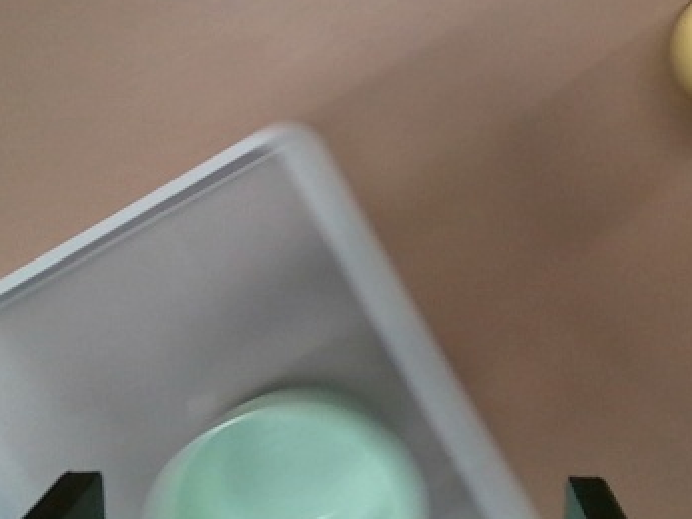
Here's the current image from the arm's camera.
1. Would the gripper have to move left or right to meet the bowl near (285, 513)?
left
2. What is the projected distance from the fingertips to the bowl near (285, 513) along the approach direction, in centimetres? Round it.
24
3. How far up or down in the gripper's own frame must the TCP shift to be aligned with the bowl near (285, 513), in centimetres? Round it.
down 13
